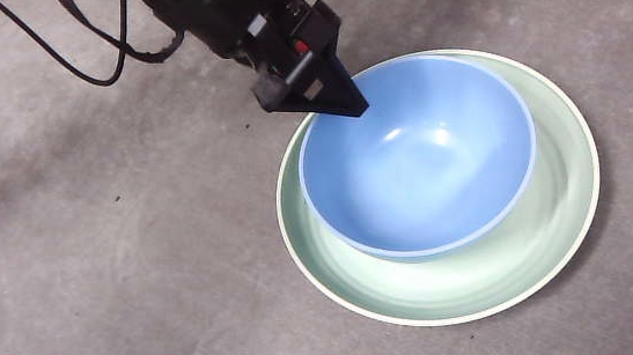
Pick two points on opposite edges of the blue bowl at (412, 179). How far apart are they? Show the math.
Real span ≈ 13.4 cm
Edge pixels: (339, 235), (500, 78)
Span in pixels = √((500 − 339)² + (235 − 78)²) = 225 px
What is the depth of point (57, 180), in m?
0.45
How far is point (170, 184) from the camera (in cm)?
42.0
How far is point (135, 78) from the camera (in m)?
0.48
